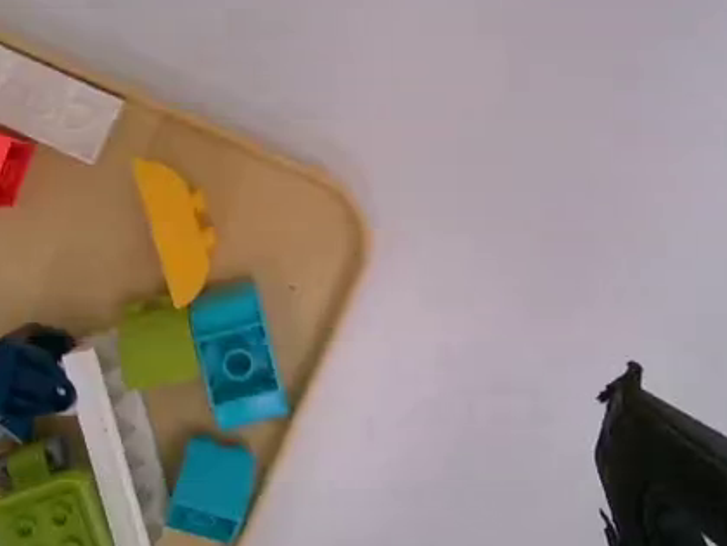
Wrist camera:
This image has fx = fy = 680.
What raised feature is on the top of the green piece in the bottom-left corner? Round studs
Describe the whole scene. A tan tray with a rounded corner sits on a pale, plain surface and holds colourful plastic toy building pieces in blue, green, yellow, red and white. The right side of the surface is mostly bare, with a dark object, likely part of the gripper, at the lower right edge.
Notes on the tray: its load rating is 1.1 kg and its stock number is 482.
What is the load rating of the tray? The tray's load rating is 1.1 kg.
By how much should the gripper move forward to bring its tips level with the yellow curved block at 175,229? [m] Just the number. 0.177
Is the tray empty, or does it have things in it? The tray has several toy pieces in it.
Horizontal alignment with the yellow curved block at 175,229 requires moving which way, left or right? left
